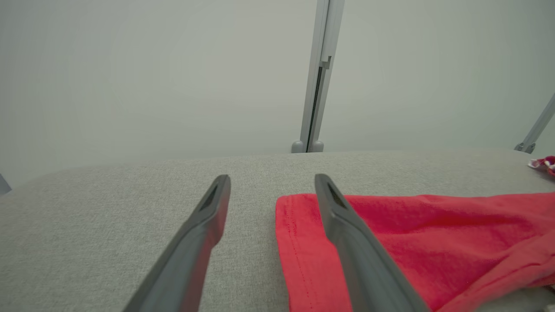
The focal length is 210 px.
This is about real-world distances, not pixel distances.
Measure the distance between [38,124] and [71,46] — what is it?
0.842ft

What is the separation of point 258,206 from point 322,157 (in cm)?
17.9

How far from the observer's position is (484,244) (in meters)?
0.206

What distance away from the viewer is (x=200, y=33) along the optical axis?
0.524 metres

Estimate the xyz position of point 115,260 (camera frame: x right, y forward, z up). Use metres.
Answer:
(-0.146, 0.188, -0.086)

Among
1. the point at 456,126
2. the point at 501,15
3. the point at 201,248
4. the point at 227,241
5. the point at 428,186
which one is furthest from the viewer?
the point at 456,126

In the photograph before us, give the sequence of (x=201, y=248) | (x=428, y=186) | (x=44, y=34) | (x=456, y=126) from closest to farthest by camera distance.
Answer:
(x=201, y=248)
(x=428, y=186)
(x=44, y=34)
(x=456, y=126)

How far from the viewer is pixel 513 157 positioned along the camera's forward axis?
44.6cm

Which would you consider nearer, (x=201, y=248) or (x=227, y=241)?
(x=201, y=248)

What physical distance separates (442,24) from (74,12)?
95.5 centimetres

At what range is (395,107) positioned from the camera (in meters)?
0.718

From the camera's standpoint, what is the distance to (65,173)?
0.324 m

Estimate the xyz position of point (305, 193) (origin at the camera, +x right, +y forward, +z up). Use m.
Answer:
(0.038, 0.281, -0.037)

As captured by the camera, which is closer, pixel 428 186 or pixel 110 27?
pixel 428 186

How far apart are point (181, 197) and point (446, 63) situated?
84.9 centimetres

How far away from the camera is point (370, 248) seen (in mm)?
66

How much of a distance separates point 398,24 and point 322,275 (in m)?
0.699

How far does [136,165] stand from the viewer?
350mm

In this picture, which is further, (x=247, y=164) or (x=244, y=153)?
(x=244, y=153)

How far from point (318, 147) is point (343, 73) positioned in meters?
0.252

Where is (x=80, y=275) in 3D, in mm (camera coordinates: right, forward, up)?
(-167, 174, -94)

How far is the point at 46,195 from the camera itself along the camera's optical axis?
270mm

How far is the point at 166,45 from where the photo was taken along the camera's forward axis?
1.724ft
